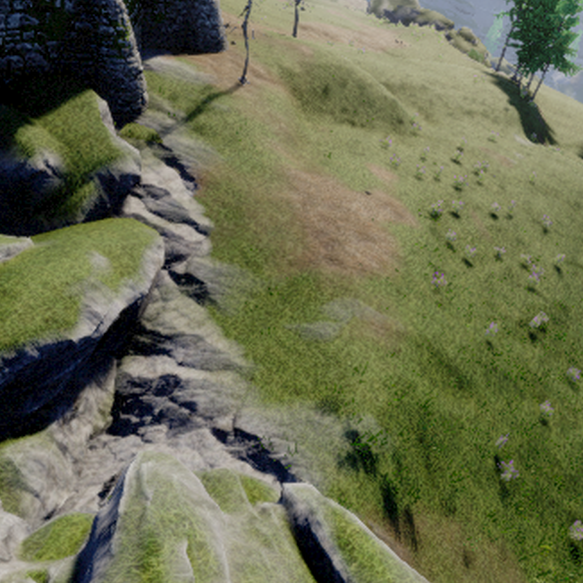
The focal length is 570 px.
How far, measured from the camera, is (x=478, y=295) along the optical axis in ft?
78.0

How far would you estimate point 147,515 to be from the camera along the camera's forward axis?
615 centimetres

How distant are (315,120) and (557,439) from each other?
21.3 metres

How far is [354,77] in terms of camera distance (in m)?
35.4

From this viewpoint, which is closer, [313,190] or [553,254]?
[313,190]

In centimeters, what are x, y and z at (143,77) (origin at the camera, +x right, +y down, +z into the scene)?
(-606, -923, 2588)

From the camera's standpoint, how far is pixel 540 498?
18217mm

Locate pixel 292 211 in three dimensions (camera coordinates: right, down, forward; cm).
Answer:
(20, -325, 2333)

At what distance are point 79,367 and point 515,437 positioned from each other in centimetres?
1391

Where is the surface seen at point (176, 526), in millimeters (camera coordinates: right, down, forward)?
(-1069, 2302, 5988)

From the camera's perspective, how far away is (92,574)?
596 centimetres

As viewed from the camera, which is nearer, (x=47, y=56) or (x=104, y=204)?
(x=104, y=204)

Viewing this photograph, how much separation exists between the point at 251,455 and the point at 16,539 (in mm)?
5229

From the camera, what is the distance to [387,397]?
1635 centimetres

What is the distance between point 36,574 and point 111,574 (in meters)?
4.06

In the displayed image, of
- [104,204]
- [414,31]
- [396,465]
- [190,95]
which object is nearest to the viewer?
[396,465]

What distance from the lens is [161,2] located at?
1252 inches

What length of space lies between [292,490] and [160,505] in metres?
2.08

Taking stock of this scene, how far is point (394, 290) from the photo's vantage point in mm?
20368

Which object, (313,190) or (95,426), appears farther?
(313,190)

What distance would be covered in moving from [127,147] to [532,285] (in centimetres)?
1856

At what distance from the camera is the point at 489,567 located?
49.7 ft

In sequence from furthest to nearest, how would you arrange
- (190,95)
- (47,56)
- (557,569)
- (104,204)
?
(190,95) → (47,56) → (104,204) → (557,569)
